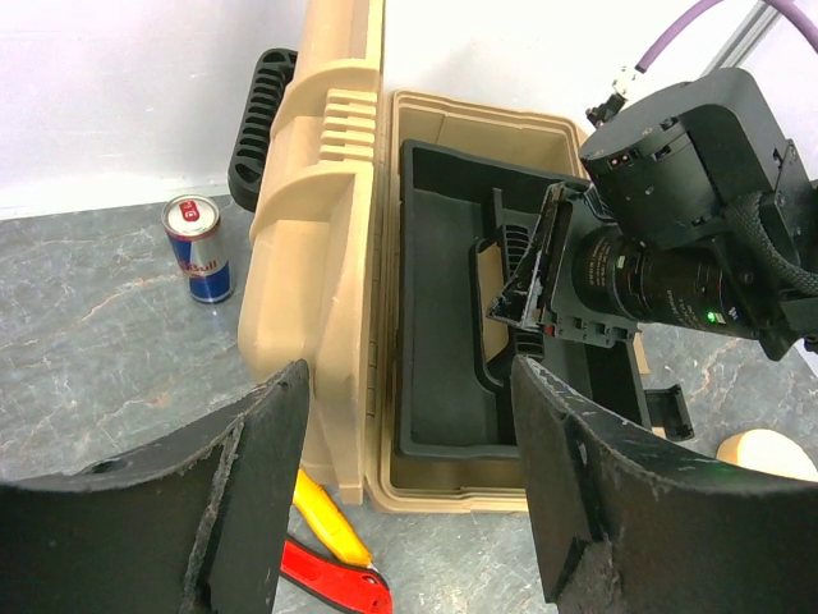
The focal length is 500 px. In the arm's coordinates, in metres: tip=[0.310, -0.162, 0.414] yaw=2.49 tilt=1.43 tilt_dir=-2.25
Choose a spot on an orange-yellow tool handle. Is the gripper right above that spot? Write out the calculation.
Orange-yellow tool handle: at (325, 518)
Where the gripper would land: (360, 484)
Error right in the picture ~ -0.012 m
Error up in the picture ~ 0.020 m, ignoring height (the point only appears below the landing spot because of the viewpoint)
Picture right, in the arm's axes = (cos(yaw), sin(yaw)) = (cos(2.49), sin(2.49)) = (-0.795, 0.606)
Picture up, in the arm's axes = (-sin(yaw), cos(yaw)) = (-0.606, -0.795)
Move = error right * picture right + error up * picture up = -0.012 * (-0.795, 0.606) + 0.020 * (-0.606, -0.795) = (-0.003, -0.023) m
Goal = tip + move = (0.310, -0.162) + (-0.003, -0.023) = (0.307, -0.185) m
Length of the move = sqrt((-0.003)**2 + (-0.023)**2) = 0.023 m
Lined up (within 0.02 m)? 0.023 >= 0.02, so no
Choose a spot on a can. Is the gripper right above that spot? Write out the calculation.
Can: at (192, 218)
Where the gripper would land: (360, 484)
Error right in the picture ~ -0.165 m
Error up in the picture ~ 0.264 m
Picture right, in the arm's axes = (cos(yaw), sin(yaw)) = (cos(2.49), sin(2.49)) = (-0.795, 0.606)
Picture up, in the arm's axes = (-sin(yaw), cos(yaw)) = (-0.606, -0.795)
Move = error right * picture right + error up * picture up = -0.165 * (-0.795, 0.606) + 0.264 * (-0.606, -0.795) = (-0.029, -0.310) m
Goal = tip + move = (0.310, -0.162) + (-0.029, -0.310) = (0.281, -0.472) m
Length of the move = sqrt((-0.029)**2 + (-0.310)**2) = 0.311 m
Lined up (within 0.02 m)? 0.311 >= 0.02, so no
